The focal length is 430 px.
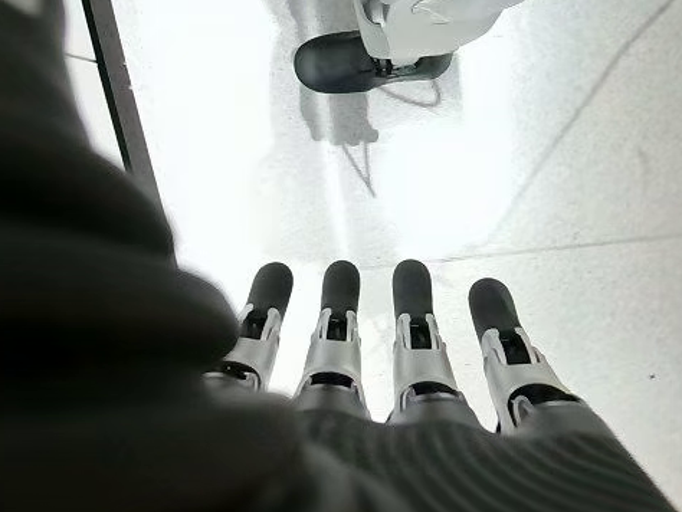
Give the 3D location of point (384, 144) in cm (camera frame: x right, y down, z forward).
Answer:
(4.9, -12.6, 48.8)

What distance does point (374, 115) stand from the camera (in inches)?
19.01

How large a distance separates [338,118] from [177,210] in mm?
224

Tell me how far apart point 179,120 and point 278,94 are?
120 mm

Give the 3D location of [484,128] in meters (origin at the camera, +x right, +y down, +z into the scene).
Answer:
(0.156, -0.139, 0.474)

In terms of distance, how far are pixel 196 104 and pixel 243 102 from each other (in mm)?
55

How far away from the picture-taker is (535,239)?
494mm

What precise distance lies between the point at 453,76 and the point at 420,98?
0.131 ft

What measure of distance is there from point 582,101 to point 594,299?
0.732 ft

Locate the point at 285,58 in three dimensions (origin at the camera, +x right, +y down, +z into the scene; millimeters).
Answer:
(-61, -217, 476)

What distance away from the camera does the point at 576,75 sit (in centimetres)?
45.2

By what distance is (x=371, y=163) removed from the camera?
0.494 metres

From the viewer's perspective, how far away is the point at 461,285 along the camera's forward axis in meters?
0.513

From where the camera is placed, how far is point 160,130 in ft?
1.645

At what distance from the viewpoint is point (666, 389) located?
516 mm

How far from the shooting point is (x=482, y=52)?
458 mm

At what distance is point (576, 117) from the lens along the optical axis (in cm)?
46.0

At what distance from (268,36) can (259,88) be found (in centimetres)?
5.4
